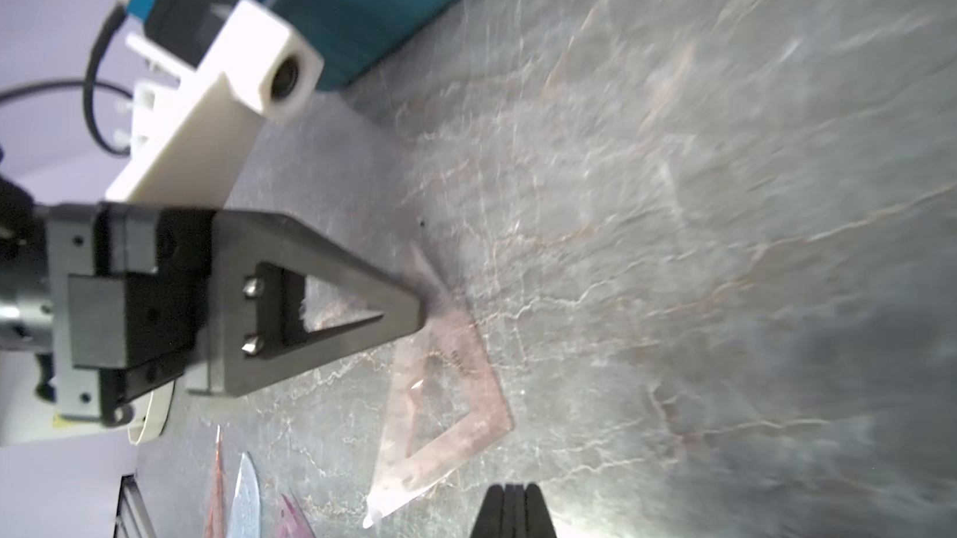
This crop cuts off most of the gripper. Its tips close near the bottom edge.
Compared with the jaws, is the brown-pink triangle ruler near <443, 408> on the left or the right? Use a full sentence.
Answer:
In this image, the brown-pink triangle ruler near <443, 408> sits on the gripper's left.
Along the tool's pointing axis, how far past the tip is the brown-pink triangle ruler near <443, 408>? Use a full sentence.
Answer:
In the gripper's forward direction, the gap from the tips to the brown-pink triangle ruler near <443, 408> measures 0.074 meters.
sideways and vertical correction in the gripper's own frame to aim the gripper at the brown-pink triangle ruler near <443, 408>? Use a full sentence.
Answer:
In the gripper frame, pointing the fingers straight at the brown-pink triangle ruler near <443, 408> calls for a shift of 0.031 meters to the left and 0.038 meters down.
